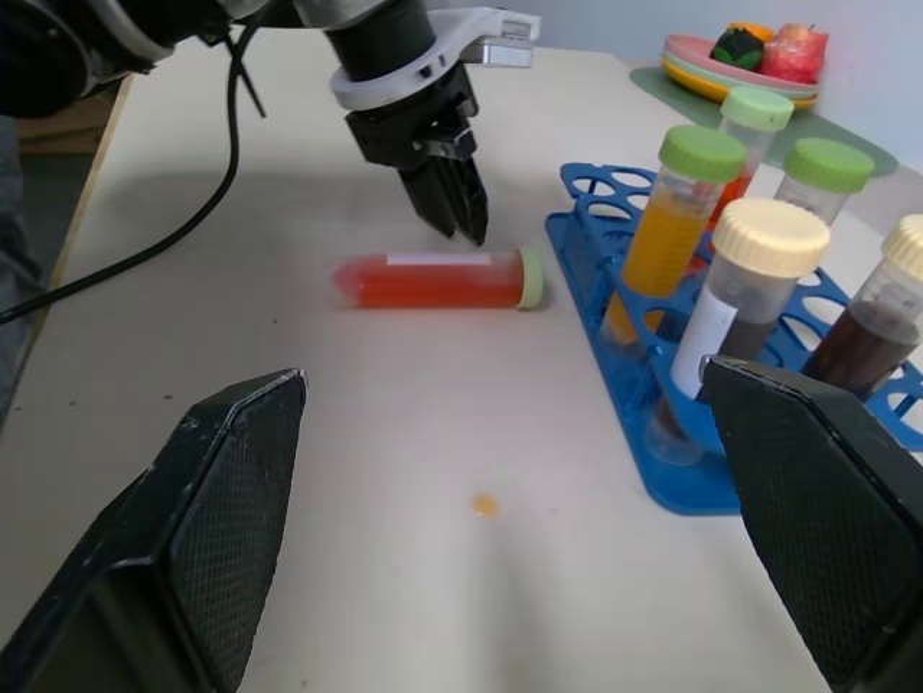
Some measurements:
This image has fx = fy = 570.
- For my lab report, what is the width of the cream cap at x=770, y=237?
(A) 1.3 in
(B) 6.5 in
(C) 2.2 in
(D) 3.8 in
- (A)
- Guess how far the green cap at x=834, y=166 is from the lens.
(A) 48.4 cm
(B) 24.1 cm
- (B)
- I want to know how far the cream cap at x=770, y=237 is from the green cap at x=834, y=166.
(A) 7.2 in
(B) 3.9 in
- (B)
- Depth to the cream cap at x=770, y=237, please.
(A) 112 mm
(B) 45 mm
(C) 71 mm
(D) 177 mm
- (D)
